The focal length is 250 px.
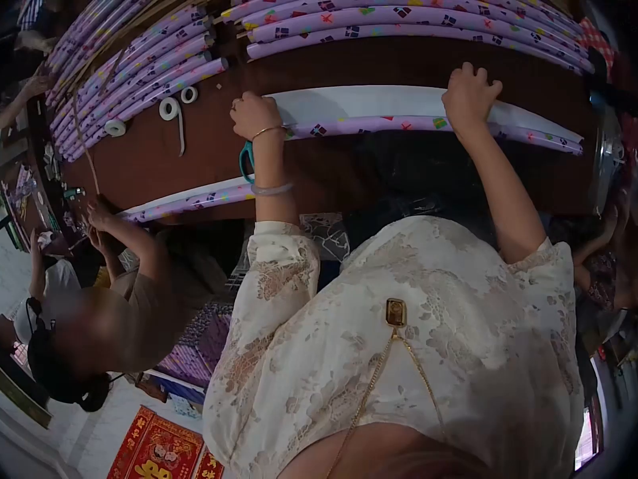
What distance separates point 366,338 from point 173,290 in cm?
59.5

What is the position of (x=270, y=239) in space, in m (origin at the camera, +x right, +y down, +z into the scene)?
(-0.068, 0.000, 0.338)

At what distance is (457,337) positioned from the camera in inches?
6.60

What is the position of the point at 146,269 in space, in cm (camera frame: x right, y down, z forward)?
(-44.7, 7.7, 51.7)

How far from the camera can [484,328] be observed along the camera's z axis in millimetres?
154

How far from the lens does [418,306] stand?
19.8cm

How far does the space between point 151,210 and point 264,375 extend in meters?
0.57

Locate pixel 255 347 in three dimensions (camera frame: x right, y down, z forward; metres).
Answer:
(-0.061, 0.105, 0.215)

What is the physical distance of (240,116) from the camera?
349 millimetres

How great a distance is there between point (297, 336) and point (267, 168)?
23.8 centimetres

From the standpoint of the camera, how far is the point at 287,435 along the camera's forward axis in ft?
0.45

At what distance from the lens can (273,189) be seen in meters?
0.34

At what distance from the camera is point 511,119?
0.30 meters

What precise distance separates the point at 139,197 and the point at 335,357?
659 millimetres

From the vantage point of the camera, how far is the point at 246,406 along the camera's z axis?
0.16 metres

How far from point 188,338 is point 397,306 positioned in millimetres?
1272

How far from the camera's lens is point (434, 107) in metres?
0.33
